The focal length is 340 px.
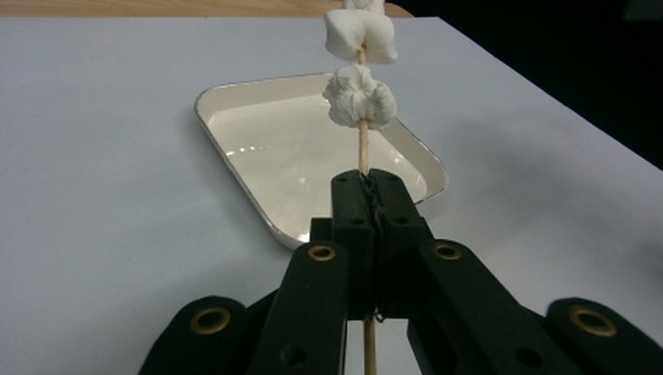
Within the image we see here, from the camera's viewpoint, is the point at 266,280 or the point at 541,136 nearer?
the point at 266,280

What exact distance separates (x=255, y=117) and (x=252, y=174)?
6.0 centimetres

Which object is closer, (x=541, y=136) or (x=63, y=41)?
(x=63, y=41)

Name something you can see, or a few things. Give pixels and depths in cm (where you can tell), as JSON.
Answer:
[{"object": "thin wooden skewer", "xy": [361, 152]}, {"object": "shallow white tray", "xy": [290, 149], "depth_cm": 25.2}]

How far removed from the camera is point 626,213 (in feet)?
1.07

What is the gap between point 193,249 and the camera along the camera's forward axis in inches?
7.15

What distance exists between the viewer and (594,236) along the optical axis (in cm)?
28.7

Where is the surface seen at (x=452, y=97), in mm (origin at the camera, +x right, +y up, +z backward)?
(138, 103, -386)

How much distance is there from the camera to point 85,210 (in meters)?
0.18

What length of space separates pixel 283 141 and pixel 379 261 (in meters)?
0.19

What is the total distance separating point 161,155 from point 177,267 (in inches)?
3.24

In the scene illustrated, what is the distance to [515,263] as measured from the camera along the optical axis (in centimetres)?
24.1

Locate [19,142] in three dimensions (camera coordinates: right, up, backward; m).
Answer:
(-0.181, 0.026, -0.195)

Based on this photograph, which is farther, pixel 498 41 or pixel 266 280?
pixel 498 41

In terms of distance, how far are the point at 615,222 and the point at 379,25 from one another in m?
0.31

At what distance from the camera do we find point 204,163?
0.730 ft

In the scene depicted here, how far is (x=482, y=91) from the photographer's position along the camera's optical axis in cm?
42.0

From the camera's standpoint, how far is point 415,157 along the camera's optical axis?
0.903 ft
